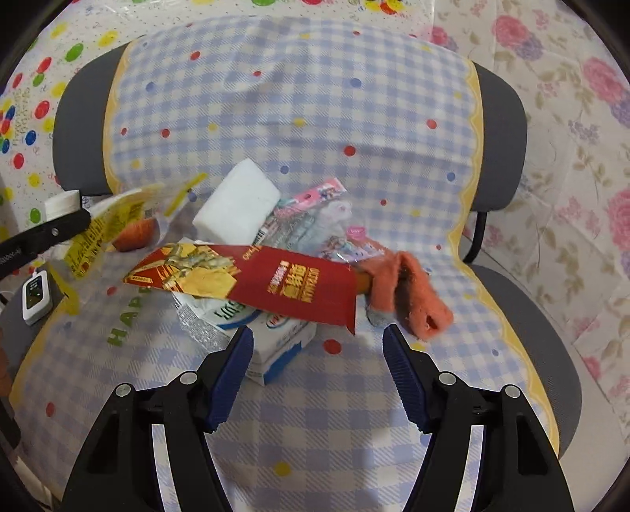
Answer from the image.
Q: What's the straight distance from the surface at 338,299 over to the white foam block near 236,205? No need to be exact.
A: Around 17 centimetres.
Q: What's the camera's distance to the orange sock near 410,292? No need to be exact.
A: It's roughly 21 centimetres from the lens.
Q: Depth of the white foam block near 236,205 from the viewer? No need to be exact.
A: The white foam block near 236,205 sits about 26 centimetres away.
